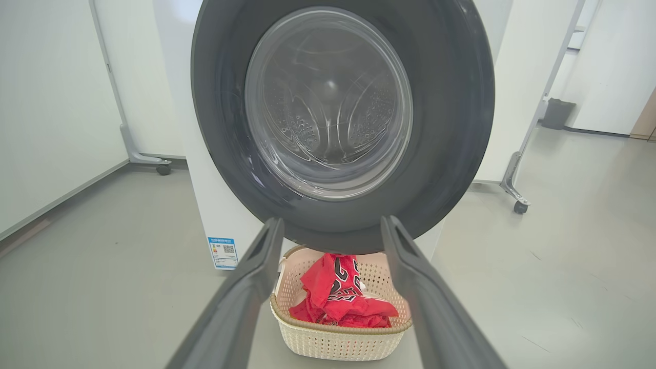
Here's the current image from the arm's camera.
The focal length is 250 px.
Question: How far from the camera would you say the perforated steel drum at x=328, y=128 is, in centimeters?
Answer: 51.1 centimeters

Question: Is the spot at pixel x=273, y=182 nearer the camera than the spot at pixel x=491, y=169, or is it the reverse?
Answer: the spot at pixel x=273, y=182

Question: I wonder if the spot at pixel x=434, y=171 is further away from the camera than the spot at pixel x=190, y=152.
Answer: no

